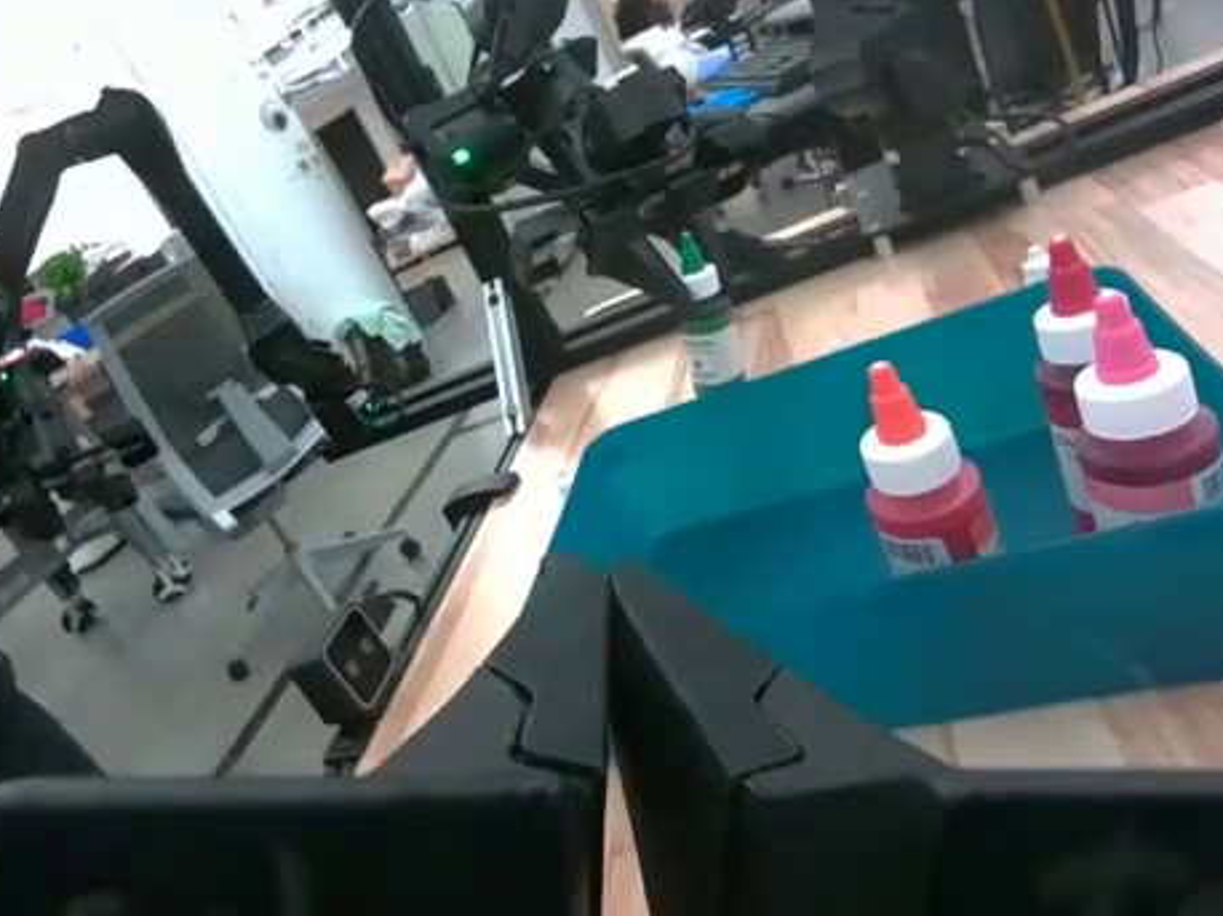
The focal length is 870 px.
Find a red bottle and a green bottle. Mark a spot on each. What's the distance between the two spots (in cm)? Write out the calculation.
Red bottle: pixel (927, 500), depth ≈ 26.5 cm
Green bottle: pixel (708, 319), depth ≈ 55.8 cm
Offset in the image plane ≈ 9.7 cm
Depth offset = 55.8 - 26.5 = 29.3 cm
Straight-line distance = √(offset in the image plane² + depth offset²) = √(9.7² + 29.3²) = 30.9 cm
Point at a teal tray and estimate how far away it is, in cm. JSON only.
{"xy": [719, 487], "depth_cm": 46.4}
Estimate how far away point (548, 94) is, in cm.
57.2
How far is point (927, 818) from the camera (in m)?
0.04
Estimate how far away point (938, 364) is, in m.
0.41
